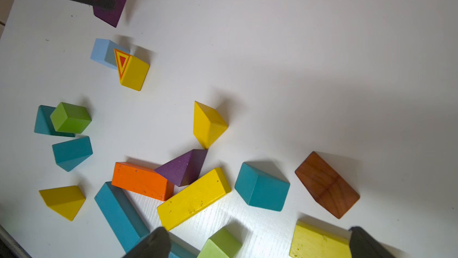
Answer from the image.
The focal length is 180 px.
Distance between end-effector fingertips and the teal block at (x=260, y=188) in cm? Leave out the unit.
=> 8.2
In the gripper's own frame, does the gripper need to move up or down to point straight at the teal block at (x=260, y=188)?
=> down
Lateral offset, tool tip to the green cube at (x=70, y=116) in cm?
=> left: 26.7
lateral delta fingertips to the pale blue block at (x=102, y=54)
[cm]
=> left: 21.6
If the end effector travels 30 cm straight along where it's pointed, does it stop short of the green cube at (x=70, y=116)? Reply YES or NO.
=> NO
